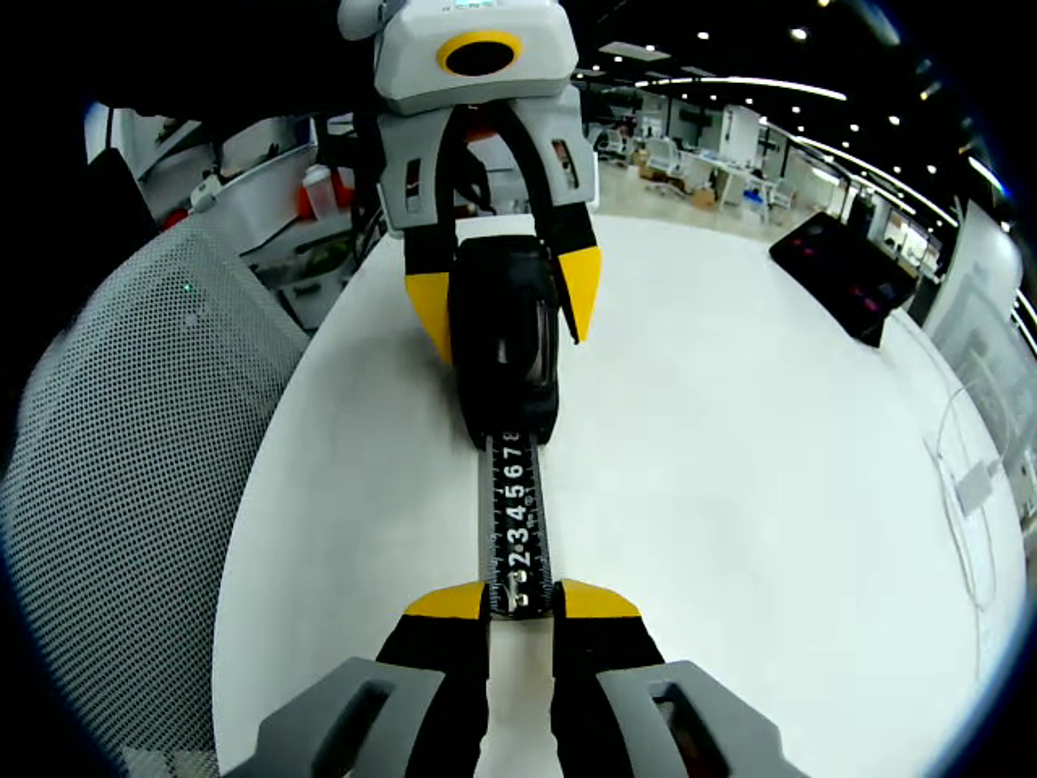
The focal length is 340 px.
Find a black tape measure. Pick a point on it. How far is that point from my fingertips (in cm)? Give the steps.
Where the fingertips would meet: at (531, 568), depth ≈ 12.5 cm
Black tape measure: at (520, 563), depth ≈ 12.1 cm
Ahead = object depth - fingertip depth = 12.1 - 12.5 = -0.4 cm
Right of the fingertips ≈ -0.4 cm
Down from the fingertips ≈ -0.5 cm
Straight-line distance = √(ahead² + right² + down²) = √((-0.4)² + (-0.4)² + (-0.5)²) = 0.8 cm
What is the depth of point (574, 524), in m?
0.146
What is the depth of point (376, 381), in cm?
20.9
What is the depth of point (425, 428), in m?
0.183
